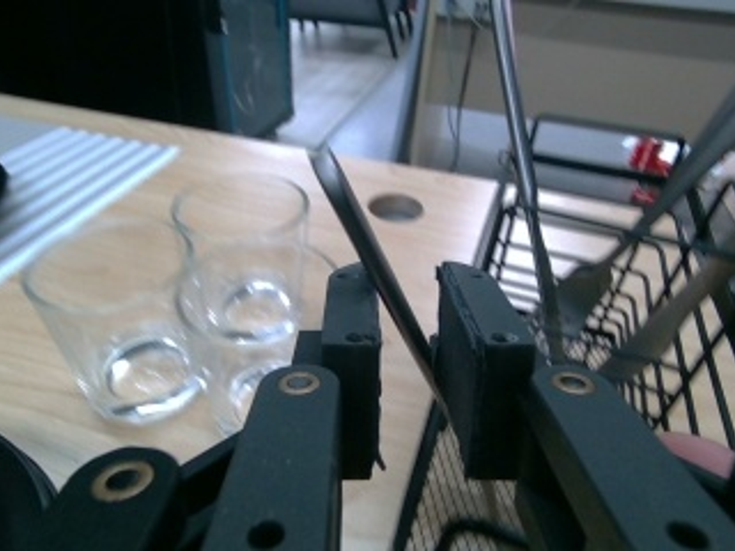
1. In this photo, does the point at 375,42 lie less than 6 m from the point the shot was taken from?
yes
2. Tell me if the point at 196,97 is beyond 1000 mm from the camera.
yes
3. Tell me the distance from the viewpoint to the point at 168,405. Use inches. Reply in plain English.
The distance between the lens and the point at 168,405 is 10.1 in.
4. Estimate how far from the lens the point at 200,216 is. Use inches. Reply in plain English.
The point at 200,216 appears at a camera distance of 11.3 in.
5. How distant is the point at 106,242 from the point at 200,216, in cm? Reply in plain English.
Measured point to point, the point at 200,216 and the point at 106,242 are 5.3 cm apart.
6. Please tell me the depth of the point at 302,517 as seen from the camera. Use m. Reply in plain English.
The point at 302,517 lies at roughly 0.048 m from the camera.
